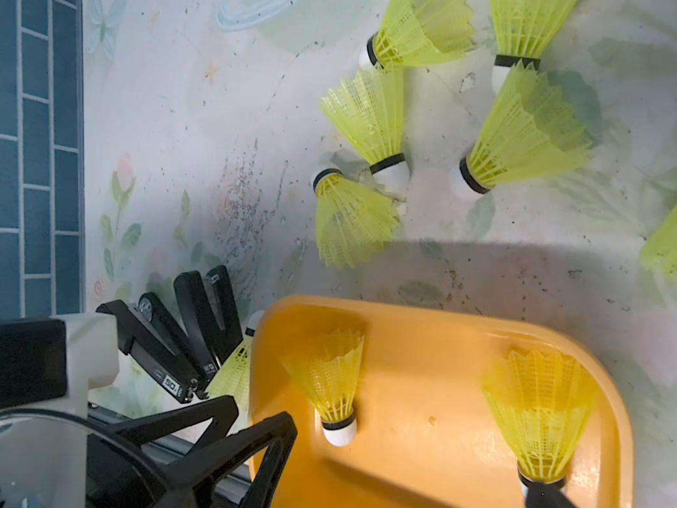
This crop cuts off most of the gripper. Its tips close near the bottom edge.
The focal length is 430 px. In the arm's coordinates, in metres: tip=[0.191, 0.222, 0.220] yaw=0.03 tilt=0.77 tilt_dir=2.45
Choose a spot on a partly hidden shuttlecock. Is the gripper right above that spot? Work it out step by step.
Partly hidden shuttlecock: at (422, 36)
Where the gripper would land: (551, 350)
Gap right in the image ≈ -0.067 m
Gap up in the image ≈ 0.183 m
Image right, in the arm's axes = (cos(yaw), sin(yaw)) = (cos(0.03), sin(0.03)) = (1.000, 0.030)
Image up, in the arm's axes = (-sin(yaw), cos(yaw)) = (-0.030, 1.000)
Move = gap right × image right + gap up × image up = -0.067 × (1.000, 0.030) + 0.183 × (-0.030, 1.000) = (-0.072, 0.181) m
New position = tip + move = (0.191, 0.222) + (-0.072, 0.181) = (0.119, 0.403) m
Distance to move = √((-0.072)² + 0.181²) = 0.195 m
Lined up (within 0.02 m)? 0.195 ≥ 0.02, so no
